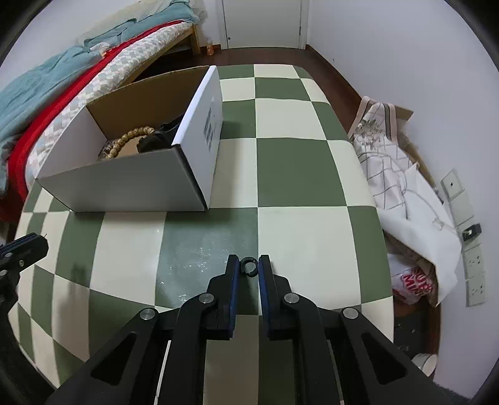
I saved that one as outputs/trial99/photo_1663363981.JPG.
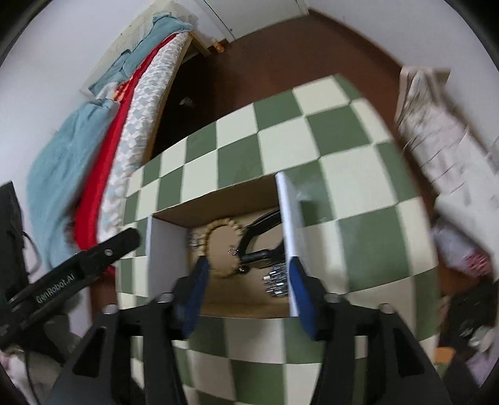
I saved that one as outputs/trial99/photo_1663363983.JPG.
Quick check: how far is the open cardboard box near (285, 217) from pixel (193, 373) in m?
About 0.283 m apart.
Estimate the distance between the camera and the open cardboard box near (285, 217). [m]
About 0.148 m.
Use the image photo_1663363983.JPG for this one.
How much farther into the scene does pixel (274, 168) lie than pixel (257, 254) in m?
0.061 m more distance.
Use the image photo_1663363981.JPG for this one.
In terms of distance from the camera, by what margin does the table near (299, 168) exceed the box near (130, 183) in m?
About 0.053 m further away.
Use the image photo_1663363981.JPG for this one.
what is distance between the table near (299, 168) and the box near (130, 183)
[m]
That's roughly 0.140 m.
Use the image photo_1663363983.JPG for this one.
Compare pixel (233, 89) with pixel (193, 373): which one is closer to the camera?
The nearer one is pixel (193, 373).
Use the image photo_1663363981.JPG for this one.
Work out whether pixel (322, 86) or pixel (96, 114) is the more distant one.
Pixel (322, 86), it's more distant.
